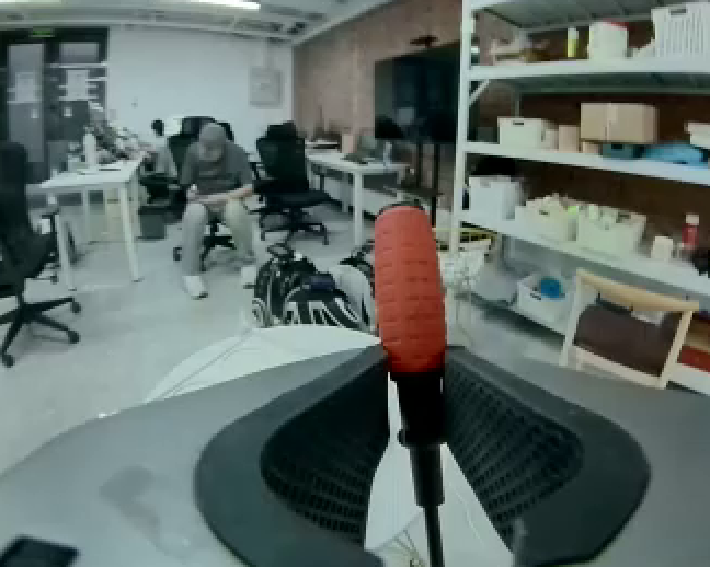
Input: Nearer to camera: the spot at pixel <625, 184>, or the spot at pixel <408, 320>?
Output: spot at pixel <408, 320>
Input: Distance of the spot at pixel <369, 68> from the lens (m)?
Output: 3.04
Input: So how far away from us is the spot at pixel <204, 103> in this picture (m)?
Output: 4.06
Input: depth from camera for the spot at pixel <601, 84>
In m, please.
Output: 1.18
